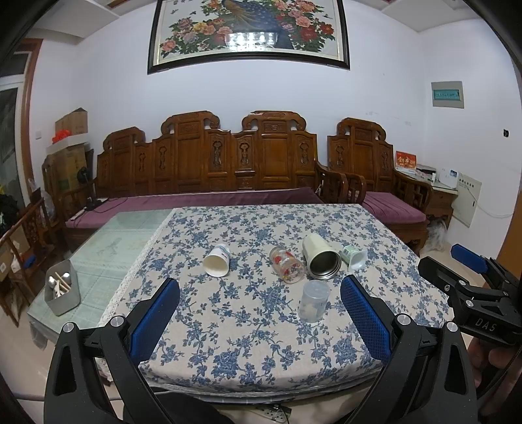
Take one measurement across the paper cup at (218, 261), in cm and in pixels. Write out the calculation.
Actual size ≈ 7.2 cm
Endpoints: (209, 253), (229, 271)
Apparent size = √((229 - 209)² + (271 - 253)²) = 27 px
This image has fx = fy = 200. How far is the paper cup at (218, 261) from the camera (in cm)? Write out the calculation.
Depth = focal length · actual size / apparent size = 200 · 7.2 / 27 = 53.3 cm
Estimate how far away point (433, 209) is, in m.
1.142
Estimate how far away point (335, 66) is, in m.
1.285
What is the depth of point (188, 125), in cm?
146.6
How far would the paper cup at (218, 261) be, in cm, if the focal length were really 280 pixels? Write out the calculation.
Depth = focal length · actual size / apparent size = 280 · 7.2 / 27 = 74.7 cm
